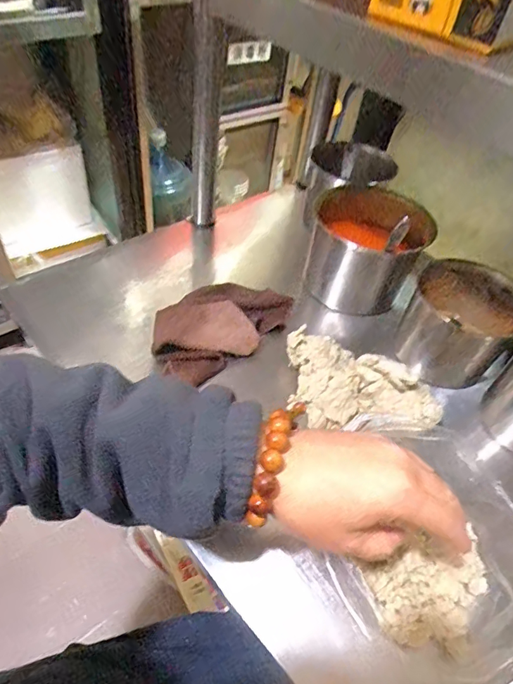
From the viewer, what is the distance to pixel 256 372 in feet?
1.864

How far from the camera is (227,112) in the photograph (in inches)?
75.29

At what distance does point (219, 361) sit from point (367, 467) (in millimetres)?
284

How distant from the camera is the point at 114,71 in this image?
1.345 m

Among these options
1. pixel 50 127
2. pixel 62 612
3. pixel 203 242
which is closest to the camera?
pixel 203 242

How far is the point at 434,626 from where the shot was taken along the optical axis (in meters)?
0.339

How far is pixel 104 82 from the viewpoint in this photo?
1327 millimetres

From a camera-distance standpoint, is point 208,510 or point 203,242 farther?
point 203,242

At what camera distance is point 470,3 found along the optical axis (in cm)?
39.6

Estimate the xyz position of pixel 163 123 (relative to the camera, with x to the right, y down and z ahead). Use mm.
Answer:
(-316, -709, 1625)

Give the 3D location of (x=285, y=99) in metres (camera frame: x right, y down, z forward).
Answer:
(0.114, -0.960, 2.029)

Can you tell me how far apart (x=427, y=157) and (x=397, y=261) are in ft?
0.873

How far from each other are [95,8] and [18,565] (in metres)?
1.386

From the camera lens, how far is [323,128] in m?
0.811

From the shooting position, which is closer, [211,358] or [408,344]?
[211,358]

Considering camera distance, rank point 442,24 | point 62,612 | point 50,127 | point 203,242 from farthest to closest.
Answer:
point 50,127 → point 62,612 → point 203,242 → point 442,24

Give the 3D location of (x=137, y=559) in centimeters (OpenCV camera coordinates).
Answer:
(-30.9, 56.6, 104.5)

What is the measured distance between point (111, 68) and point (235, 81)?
0.613m

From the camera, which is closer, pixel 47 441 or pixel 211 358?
pixel 47 441

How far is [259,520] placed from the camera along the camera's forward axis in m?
0.275

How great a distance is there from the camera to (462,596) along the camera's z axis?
0.352 meters

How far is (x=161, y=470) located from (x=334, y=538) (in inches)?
4.79

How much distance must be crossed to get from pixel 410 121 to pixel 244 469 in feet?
2.252
